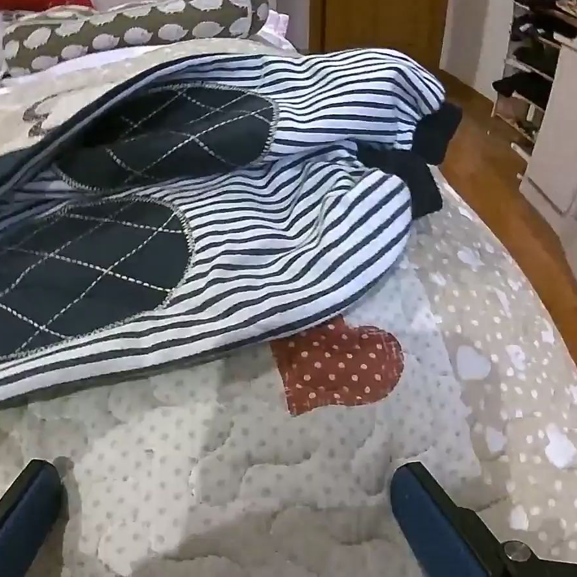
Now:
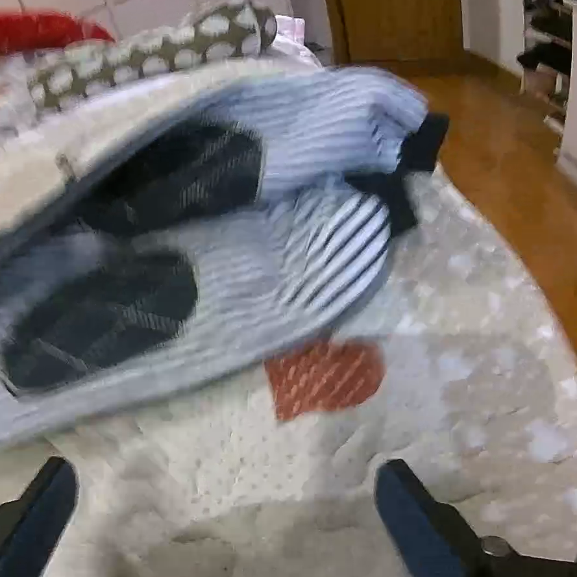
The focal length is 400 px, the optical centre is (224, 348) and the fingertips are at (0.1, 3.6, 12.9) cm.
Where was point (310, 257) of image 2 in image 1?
[325, 228]
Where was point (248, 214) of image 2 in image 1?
[249, 179]
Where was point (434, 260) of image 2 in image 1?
[443, 252]
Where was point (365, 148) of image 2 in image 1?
[384, 121]
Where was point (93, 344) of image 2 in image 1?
[58, 308]
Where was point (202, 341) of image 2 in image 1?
[196, 311]
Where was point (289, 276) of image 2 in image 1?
[300, 248]
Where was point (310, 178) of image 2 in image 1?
[321, 147]
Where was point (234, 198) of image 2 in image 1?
[235, 159]
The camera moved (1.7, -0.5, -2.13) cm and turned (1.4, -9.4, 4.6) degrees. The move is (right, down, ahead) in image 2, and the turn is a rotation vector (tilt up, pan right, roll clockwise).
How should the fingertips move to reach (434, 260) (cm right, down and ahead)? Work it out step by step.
Match in image 1: (443, 252)
Lens distortion: significant, but it mostly cancels in the depth
Without the rotation = (443, 252) rotated by (-1.4, 9.4, -4.6) degrees = (526, 230)
Shift in x = 526 - 434 = 92 px
Pixels from centre = 526 - 224 = 302 px
Depth = (focal length * move right - pixels from centre * move ahead) / shift = (400 * 1.7 - 302 * (-2.13)) / 92 = (680 - (-643.26)) / 92 = 1323.26 / 92 = 14.4 cm
Right of the camera ≈ 8.6 cm
Down from the camera ≈ -3.6 cm
Offset = (right, down, depth) - fingertips = (8.6, -3.6, 14.4) - (0.1, 3.6, 12.9) = (8.5, -7.2, 1.5) cm
Is that point where the fingertips would close? no
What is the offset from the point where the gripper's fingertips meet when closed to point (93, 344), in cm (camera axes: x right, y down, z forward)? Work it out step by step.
Match in image 1: (58, 308)
Lens distortion: too large to triangulate
Estimated depth ≈ 15.0 cm
Right of the camera ≈ -5.1 cm
Down from the camera ≈ -0.2 cm
Offset = (right, down, depth) - fingertips = (-5.1, -0.2, 15.0) - (0.1, 3.6, 12.9) = (-5.2, -3.8, 2.1) cm
Is that point where the fingertips would close? no
